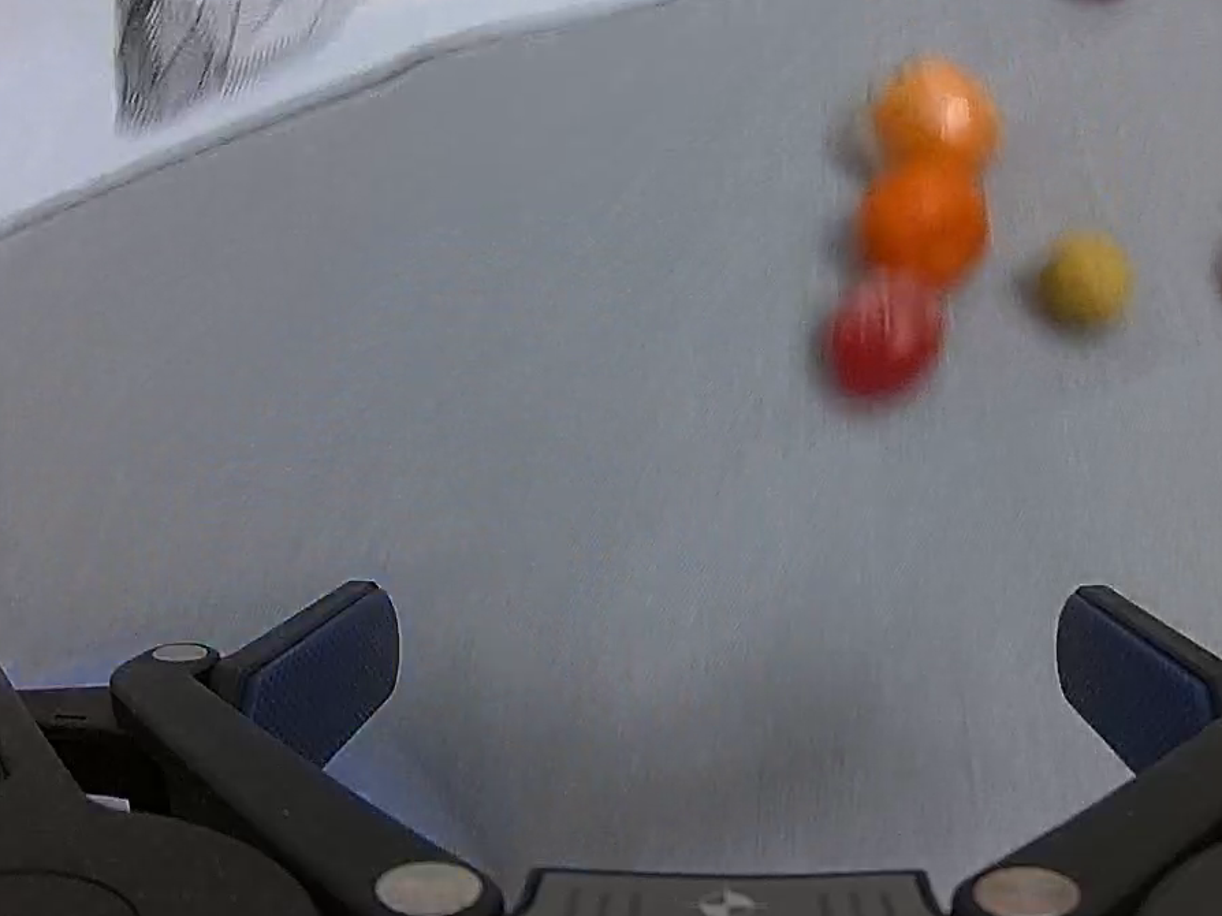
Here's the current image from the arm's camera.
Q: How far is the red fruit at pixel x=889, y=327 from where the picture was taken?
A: roughly 26.2 centimeters
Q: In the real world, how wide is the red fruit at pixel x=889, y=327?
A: roughly 3.0 centimeters
